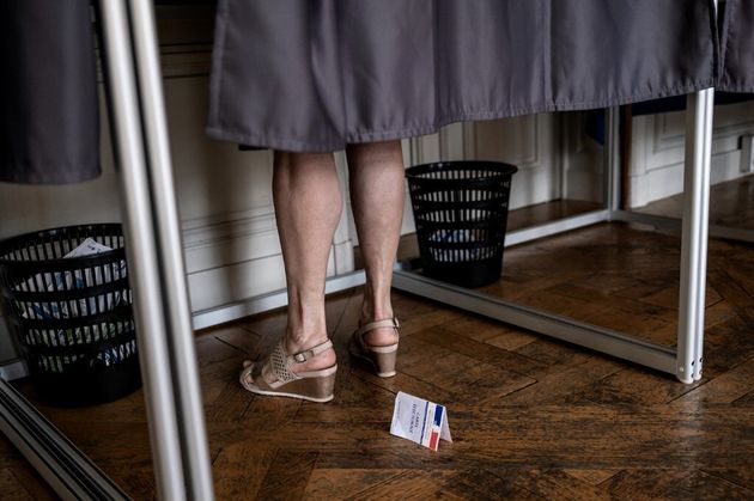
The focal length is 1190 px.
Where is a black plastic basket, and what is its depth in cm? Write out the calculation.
Location: (461, 219)
Edges: (457, 162), (466, 286)
Size in the image = sqrt((466 - 457)^2 + (286 - 162)^2) = 124 px
Real size: about 30.3 cm
Distance from the camera = focal length * real size / size in the image = 1190 * 30.3 / 124 = 290.8 cm
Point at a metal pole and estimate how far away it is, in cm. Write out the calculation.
Location: (694, 232)
Edges: (689, 380), (701, 91)
Size in the image = sqrt((701 - 689)^2 + (380 - 91)^2) = 289 px
Real size: about 53.1 cm
Distance from the camera = focal length * real size / size in the image = 1190 * 53.1 / 289 = 218.6 cm
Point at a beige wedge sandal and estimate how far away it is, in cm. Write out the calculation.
Location: (289, 377)
Edges: (241, 373), (334, 377)
Size in the image = sqrt((334 - 241)^2 + (377 - 373)^2) = 93 px
Real size: about 17.7 cm
Distance from the camera = focal length * real size / size in the image = 1190 * 17.7 / 93 = 226.5 cm
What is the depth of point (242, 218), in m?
2.827
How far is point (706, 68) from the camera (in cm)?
209.1
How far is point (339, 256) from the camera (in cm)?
301.1
